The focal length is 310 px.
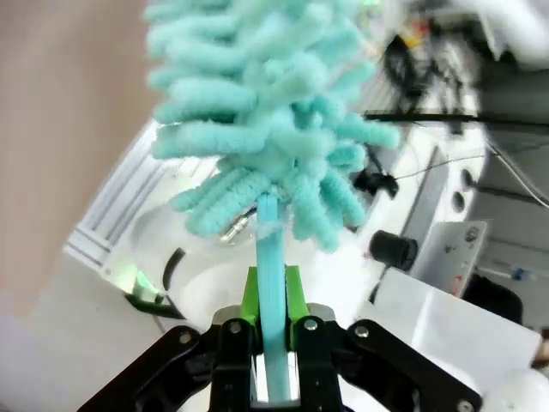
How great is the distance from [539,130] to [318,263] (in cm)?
50.4

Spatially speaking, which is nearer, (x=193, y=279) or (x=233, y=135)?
(x=233, y=135)

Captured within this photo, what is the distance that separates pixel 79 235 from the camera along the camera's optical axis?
18.11 inches

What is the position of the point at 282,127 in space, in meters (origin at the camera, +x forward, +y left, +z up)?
(0.096, -0.002, 0.026)

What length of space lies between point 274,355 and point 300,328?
1.8 centimetres

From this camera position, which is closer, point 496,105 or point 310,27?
point 310,27

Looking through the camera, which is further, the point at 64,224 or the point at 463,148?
the point at 463,148

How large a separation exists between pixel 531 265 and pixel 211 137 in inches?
105.32

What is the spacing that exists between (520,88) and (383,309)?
135.98 inches

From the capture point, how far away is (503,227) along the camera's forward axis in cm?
212.7

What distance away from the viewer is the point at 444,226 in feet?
3.007

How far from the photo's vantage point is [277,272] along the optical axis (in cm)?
10.9

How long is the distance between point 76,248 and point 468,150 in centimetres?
130.1

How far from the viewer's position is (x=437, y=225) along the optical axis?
3.100 feet

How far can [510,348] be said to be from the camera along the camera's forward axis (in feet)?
1.247

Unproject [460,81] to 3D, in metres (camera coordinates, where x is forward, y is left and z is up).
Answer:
(0.913, -0.664, 0.464)

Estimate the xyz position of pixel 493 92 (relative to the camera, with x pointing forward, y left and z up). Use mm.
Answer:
(2765, -2502, 1355)

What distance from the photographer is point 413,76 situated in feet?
2.867

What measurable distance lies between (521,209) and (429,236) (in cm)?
195.2

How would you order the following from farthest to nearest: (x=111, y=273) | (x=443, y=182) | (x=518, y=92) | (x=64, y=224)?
(x=518, y=92)
(x=443, y=182)
(x=111, y=273)
(x=64, y=224)

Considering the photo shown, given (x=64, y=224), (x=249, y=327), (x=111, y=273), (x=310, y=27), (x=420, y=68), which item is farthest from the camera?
(x=420, y=68)

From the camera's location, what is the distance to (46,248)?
0.308 m

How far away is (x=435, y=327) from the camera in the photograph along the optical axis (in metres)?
0.523
